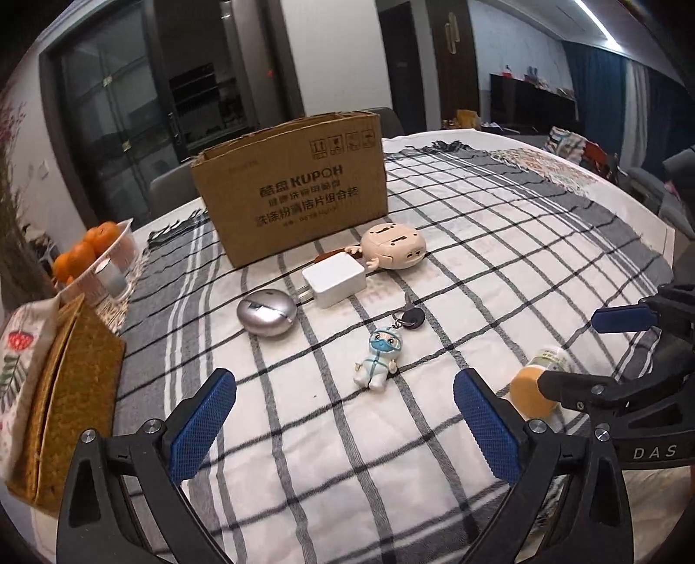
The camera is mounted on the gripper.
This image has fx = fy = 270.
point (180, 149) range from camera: 117.9 cm
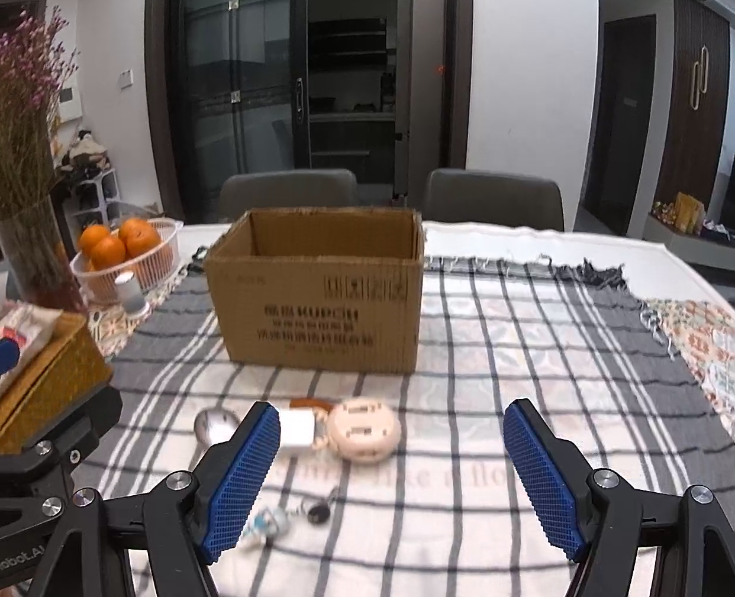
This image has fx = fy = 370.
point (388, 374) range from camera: 42.0 cm
